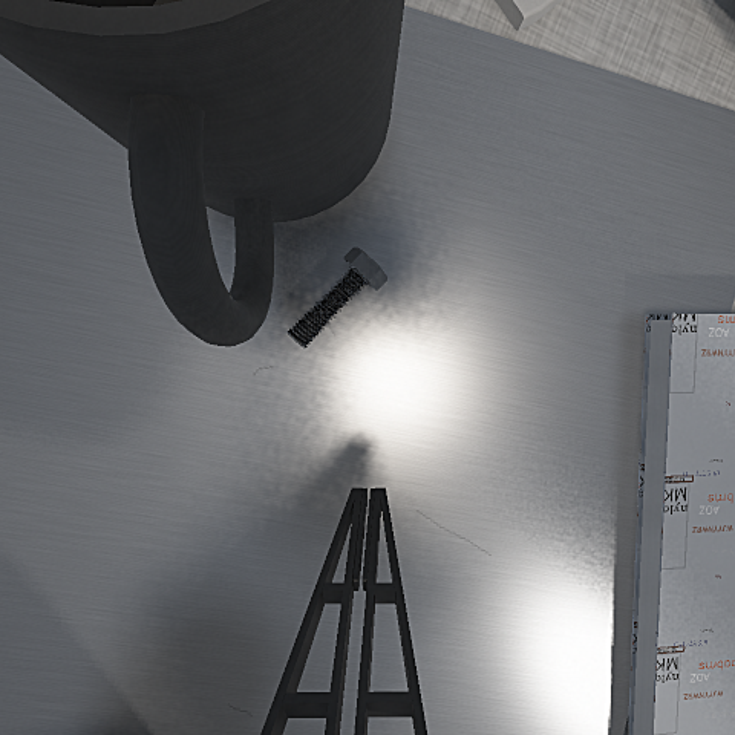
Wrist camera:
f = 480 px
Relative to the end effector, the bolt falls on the left.
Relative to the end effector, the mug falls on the left.
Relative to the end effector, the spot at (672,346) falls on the right.
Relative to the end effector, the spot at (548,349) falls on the right.
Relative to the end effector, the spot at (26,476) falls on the left.
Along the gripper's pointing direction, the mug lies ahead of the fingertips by 0.6 cm.
